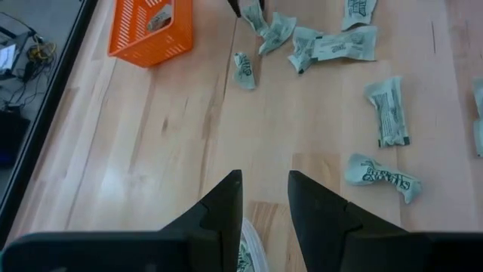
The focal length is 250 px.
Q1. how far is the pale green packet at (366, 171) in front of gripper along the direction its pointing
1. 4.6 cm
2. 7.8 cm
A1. 2

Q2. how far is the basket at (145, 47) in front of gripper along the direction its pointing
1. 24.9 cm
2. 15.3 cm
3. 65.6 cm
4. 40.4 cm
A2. 1

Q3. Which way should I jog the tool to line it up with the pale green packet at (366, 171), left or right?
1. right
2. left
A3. 1

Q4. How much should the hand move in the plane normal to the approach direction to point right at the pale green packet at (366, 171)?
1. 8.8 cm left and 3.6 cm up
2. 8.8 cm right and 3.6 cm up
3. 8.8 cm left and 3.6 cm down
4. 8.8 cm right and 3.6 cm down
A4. 4

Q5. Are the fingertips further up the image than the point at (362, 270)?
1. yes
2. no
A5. 1

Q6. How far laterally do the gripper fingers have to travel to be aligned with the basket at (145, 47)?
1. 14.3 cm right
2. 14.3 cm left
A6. 2

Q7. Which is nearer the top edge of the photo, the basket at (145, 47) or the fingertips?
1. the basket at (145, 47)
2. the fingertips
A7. 1

